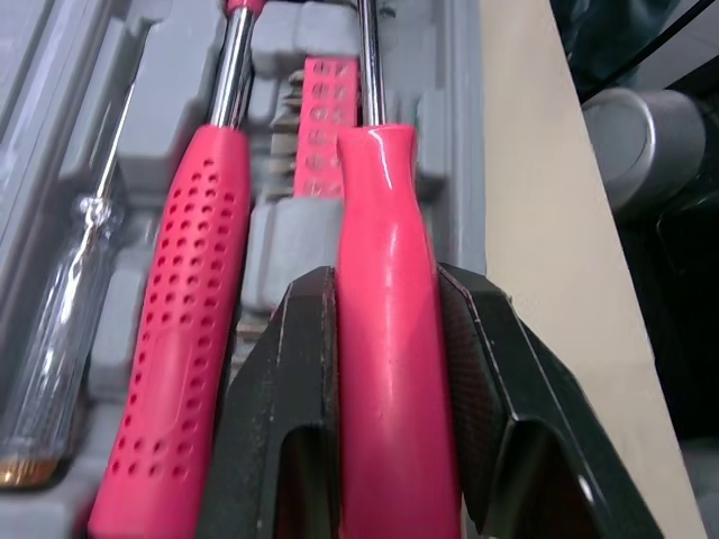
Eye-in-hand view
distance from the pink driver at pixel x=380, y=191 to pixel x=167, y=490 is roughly 7.5 centimetres
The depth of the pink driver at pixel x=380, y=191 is 9.3 centimetres.
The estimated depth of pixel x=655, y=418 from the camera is 11.4 centimetres.
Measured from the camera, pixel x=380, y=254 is 8.5 centimetres away.
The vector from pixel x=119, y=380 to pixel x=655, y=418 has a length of 13.6 centimetres.
